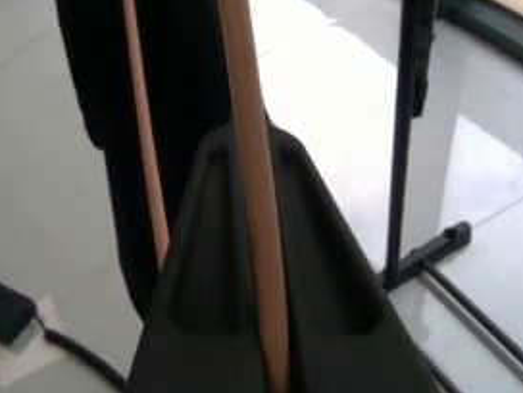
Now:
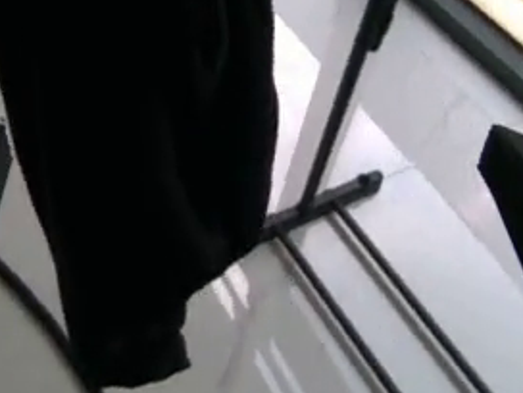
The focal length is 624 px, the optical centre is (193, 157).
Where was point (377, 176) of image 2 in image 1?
[464, 227]
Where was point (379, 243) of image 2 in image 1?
[478, 301]
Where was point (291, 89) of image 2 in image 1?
[365, 149]
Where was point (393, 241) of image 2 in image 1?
[494, 294]
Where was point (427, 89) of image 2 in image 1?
[509, 123]
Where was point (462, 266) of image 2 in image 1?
out of view
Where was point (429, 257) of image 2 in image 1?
out of view
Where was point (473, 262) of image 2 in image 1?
out of view
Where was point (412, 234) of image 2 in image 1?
[512, 281]
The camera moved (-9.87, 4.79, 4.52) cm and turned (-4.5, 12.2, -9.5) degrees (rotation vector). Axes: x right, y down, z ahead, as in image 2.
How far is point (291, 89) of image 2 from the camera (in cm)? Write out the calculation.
In image 1: (365, 149)
Lens distortion: small
Corrected for the turn = (365, 149) rotated by (4.5, -12.2, 9.5) degrees = (232, 118)
Parallax in x = 232 − 291 = -59 px
Pixels from centre = 232 − 193 = 39 px
Depth = (focal length × move right − pixels from centre × move ahead) ÷ parallax = (624 × (-9.87) − 39 × 4.52) ÷ (-59) = (-6158.88 − 176.28) ÷ (-59) = -6335.16 ÷ (-59) = 107.4 cm
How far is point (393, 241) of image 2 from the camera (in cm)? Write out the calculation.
In image 1: (494, 294)
Lens distortion: small
Corrected for the turn = (494, 294) rotated by (4.5, -12.2, 9.5) degrees = (321, 269)
Parallax in x = 321 − 393 = -72 px
Pixels from centre = 321 − 193 = 128 px
Depth = (focal length × move right − pixels from centre × move ahead) ÷ parallax = (624 × (-9.87) − 128 × 4.52) ÷ (-72) = (-6158.88 − 578.56) ÷ (-72) = -6737.44 ÷ (-72) = 93.6 cm
